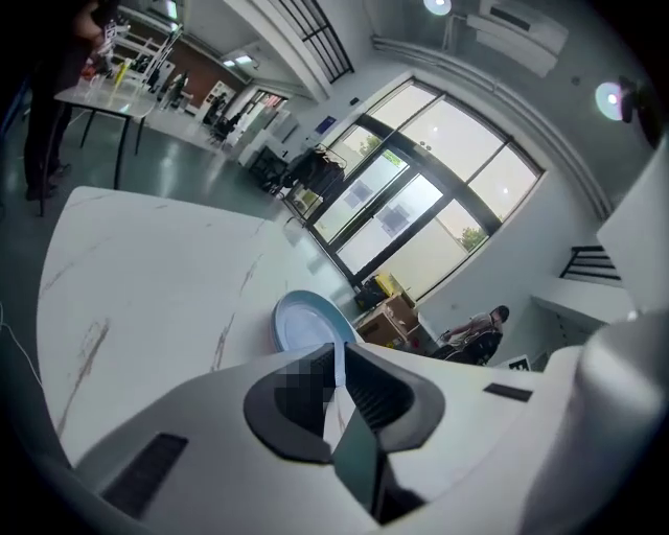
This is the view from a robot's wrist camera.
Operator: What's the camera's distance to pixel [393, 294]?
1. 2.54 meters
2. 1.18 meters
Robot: 1. 2.54 meters
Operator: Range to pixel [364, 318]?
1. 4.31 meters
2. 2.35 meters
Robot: 2. 2.35 meters
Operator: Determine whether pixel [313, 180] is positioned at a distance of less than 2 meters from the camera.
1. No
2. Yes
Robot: 1. No
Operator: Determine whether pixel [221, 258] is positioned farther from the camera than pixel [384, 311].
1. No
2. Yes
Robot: 1. No
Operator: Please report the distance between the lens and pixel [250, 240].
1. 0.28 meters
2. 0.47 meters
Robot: 2. 0.47 meters
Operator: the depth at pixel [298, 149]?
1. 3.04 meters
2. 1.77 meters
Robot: 1. 3.04 meters
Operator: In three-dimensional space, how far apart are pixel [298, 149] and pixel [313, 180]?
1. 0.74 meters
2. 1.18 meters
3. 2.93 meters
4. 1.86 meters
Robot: 2. 1.18 meters
